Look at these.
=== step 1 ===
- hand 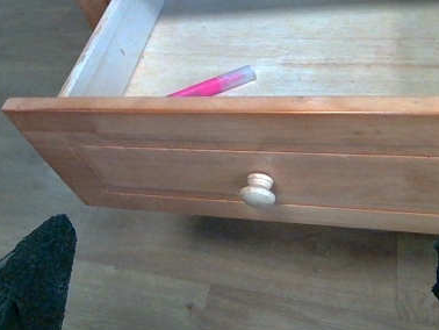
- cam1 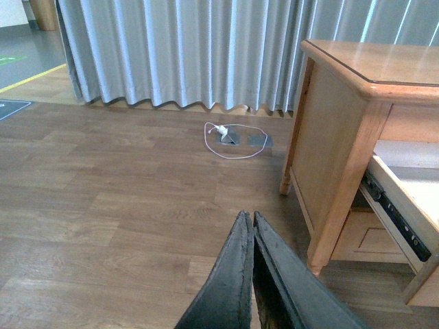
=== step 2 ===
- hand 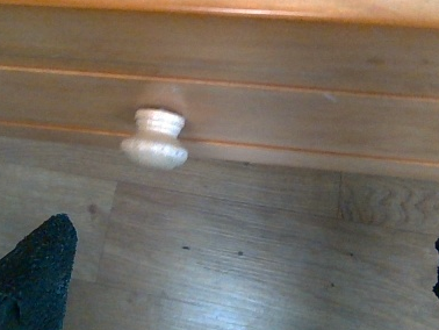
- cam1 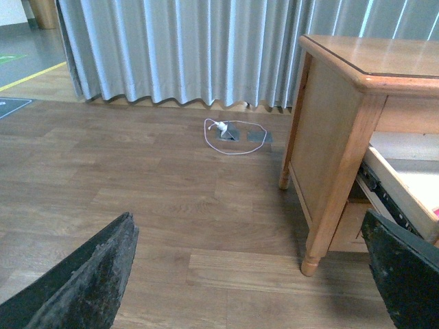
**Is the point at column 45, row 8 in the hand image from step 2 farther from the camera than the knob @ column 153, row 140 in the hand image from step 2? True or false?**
False

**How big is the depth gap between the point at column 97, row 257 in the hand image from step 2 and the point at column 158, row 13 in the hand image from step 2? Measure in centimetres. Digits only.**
40.1

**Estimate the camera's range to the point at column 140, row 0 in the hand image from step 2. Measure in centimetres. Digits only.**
10.1

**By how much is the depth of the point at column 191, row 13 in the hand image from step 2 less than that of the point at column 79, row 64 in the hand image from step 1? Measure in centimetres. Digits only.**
29.7

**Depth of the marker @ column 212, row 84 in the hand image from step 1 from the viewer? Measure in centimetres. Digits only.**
43.3

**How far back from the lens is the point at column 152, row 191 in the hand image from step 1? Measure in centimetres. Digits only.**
39.1

